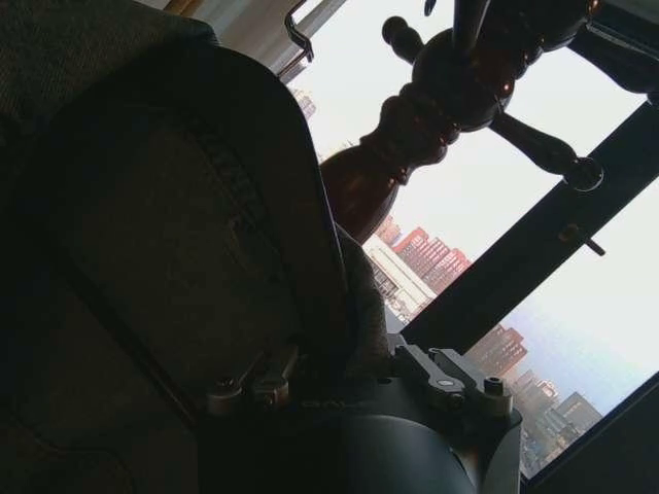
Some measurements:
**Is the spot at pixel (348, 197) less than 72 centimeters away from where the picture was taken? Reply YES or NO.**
YES

